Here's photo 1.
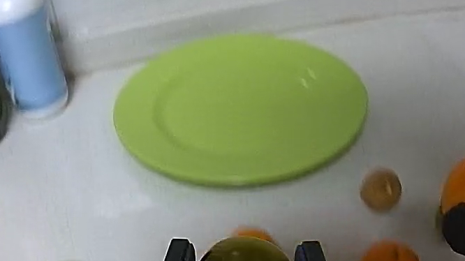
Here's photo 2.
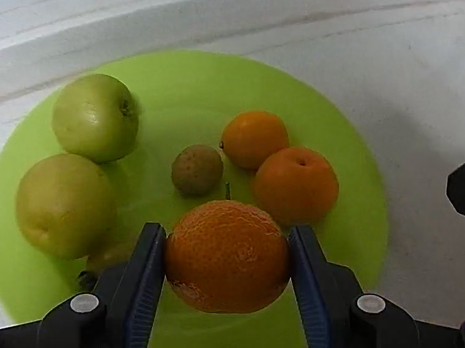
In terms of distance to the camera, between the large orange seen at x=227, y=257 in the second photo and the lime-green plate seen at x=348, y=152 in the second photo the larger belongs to the lime-green plate.
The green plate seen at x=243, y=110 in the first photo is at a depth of 38.0 cm.
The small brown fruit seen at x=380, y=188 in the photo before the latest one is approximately 3.0 cm in width.
